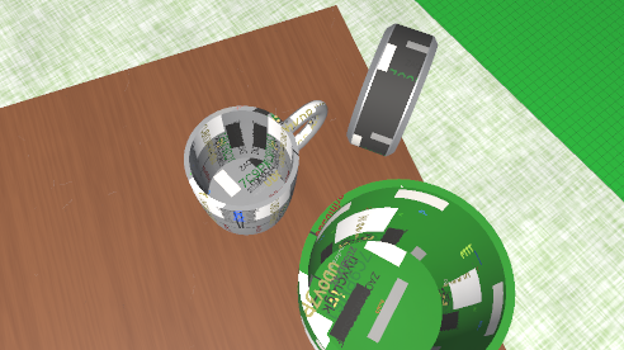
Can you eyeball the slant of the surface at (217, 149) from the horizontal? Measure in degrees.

86

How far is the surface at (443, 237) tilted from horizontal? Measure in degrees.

87

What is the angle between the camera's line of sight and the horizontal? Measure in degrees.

66

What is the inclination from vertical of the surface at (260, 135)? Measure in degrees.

3

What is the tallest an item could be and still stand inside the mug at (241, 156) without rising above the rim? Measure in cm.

6

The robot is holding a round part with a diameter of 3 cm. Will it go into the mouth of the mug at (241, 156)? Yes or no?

Yes.

